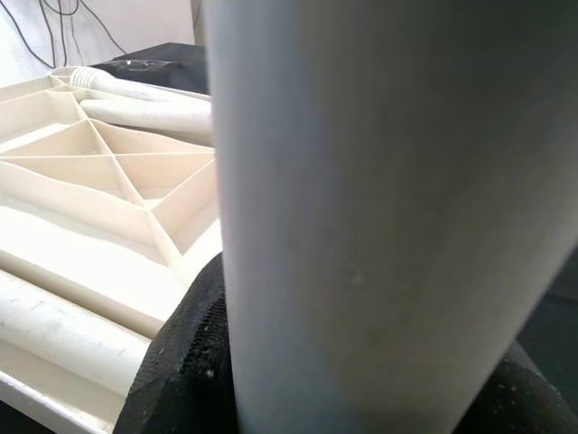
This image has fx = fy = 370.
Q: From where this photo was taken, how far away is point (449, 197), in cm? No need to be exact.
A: 4 cm
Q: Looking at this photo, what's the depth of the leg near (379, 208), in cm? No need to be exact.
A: 5 cm
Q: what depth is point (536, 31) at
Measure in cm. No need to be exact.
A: 4 cm
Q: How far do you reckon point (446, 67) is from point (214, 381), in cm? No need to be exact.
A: 5 cm
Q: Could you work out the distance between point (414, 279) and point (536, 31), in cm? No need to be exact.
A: 3 cm
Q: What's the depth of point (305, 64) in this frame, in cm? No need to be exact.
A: 4 cm
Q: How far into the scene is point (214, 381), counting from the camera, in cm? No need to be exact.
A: 6 cm
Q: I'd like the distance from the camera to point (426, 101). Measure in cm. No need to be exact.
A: 4 cm
